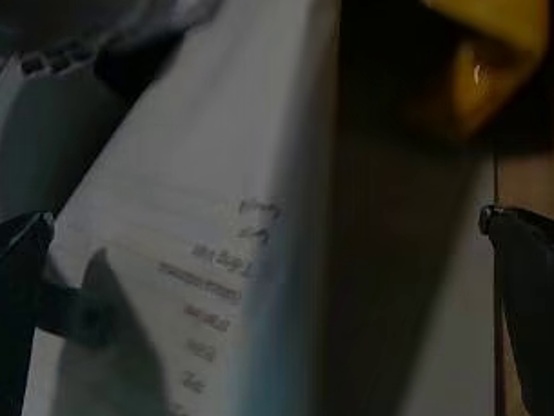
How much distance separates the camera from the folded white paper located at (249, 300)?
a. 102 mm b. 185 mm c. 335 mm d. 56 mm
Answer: a.
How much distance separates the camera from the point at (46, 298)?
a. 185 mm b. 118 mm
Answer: b.
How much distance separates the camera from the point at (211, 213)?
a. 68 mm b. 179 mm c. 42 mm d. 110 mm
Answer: d.
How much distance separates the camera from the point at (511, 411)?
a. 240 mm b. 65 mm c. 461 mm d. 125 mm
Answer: d.
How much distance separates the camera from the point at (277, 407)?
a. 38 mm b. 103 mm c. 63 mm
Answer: b.
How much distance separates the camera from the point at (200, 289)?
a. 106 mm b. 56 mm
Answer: a.
